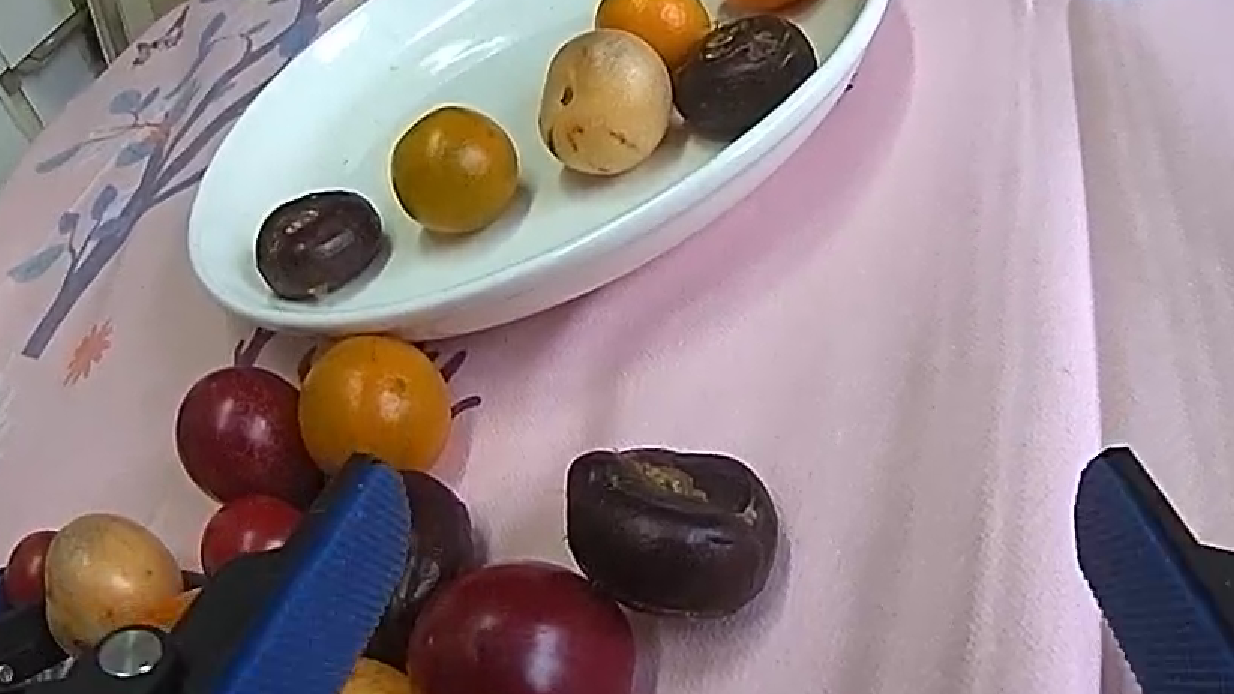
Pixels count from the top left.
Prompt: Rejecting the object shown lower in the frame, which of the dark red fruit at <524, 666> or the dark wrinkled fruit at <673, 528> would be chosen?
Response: The dark wrinkled fruit

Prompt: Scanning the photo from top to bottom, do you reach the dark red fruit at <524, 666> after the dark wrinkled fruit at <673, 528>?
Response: Yes

